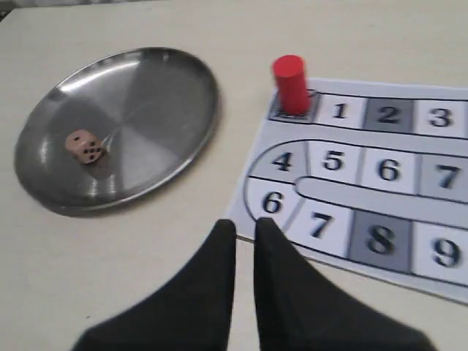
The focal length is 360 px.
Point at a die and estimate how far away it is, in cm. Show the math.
Location: (82, 142)
Edges: (71, 134), (98, 159)
Size in pixels = √((98 - 71)² + (159 - 134)²) = 37 px
True size ≈ 4.1 cm
Distance from the camera = focal length · true size / size in pixels = 360 · 4.1 / 37 = 39.9 cm
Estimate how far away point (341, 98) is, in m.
0.400
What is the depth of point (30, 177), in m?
0.417
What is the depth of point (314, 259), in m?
0.298
